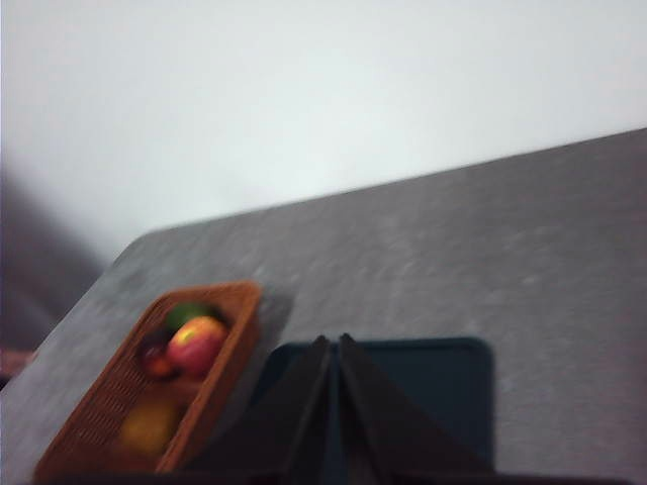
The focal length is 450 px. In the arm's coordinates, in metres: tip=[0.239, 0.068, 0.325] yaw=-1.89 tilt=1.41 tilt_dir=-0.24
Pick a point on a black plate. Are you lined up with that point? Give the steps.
Black plate: at (445, 384)
Where the gripper would land if lowered vertically: below the picture
Error right in the picture ≈ -0.010 m
Error up in the picture ≈ 0.222 m
Picture right, in the arm's axes = (cos(yaw), sin(yaw)) = (cos(-1.89), sin(-1.89)) = (-0.314, -0.949)
Picture up, in the arm's axes = (-sin(yaw), cos(yaw)) = (0.949, -0.314)
Move = error right × picture right + error up × picture up = -0.010 × (-0.314, -0.949) + 0.222 × (0.949, -0.314) = (0.214, -0.060) m
Target = tip + move = (0.239, 0.068) + (0.214, -0.060) = (0.453, 0.008) m
Length of the move = √(0.214² + (-0.060)²) = 0.222 m
Lined up (within 0.02 m)? 0.222 ≥ 0.02, so no
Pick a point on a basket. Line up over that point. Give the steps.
Basket: at (235, 347)
Where the gripper would land if lowered vertically: below the picture
Error right in the picture ≈ -0.227 m
Error up in the picture ≈ 0.302 m
Picture right, in the arm's axes = (cos(yaw), sin(yaw)) = (cos(-1.89), sin(-1.89)) = (-0.314, -0.949)
Picture up, in the arm's axes = (-sin(yaw), cos(yaw)) = (0.949, -0.314)
Move = error right × picture right + error up × picture up = -0.227 × (-0.314, -0.949) + 0.302 × (0.949, -0.314) = (0.358, 0.121) m
Target = tip + move = (0.239, 0.068) + (0.358, 0.121) = (0.597, 0.189) m
Length of the move = √(0.358² + 0.121²) = 0.378 m
Already lined up (within 0.02 m)? 0.378 ≥ 0.02, so no
